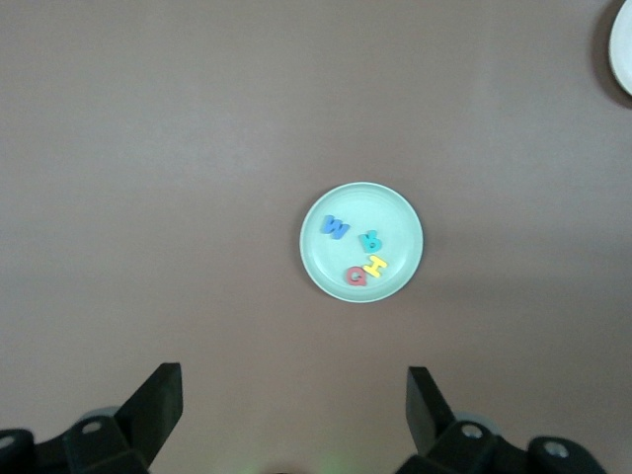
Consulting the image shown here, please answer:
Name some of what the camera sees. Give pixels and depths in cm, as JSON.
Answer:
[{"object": "mint plate", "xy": [396, 216], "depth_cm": 63.7}]

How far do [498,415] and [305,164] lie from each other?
0.569 meters

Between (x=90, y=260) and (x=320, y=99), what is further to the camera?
(x=90, y=260)

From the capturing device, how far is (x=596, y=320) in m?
0.665

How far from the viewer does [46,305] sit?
677mm

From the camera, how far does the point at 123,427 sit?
11.3 cm

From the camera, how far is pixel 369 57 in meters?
0.607

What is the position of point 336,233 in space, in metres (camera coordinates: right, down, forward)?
(0.029, -0.013, 0.642)

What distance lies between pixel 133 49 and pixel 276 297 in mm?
468

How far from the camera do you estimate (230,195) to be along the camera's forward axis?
2.109 feet

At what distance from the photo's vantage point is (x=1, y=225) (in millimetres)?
656

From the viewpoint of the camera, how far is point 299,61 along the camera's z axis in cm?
60.9

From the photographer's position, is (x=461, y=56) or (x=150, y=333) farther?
(x=150, y=333)

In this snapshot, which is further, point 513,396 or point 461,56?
point 513,396

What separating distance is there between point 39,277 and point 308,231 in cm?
48.4

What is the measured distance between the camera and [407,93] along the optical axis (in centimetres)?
61.4

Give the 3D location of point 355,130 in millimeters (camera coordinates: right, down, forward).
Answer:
(60, -180, 624)

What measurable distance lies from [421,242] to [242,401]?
0.430 meters
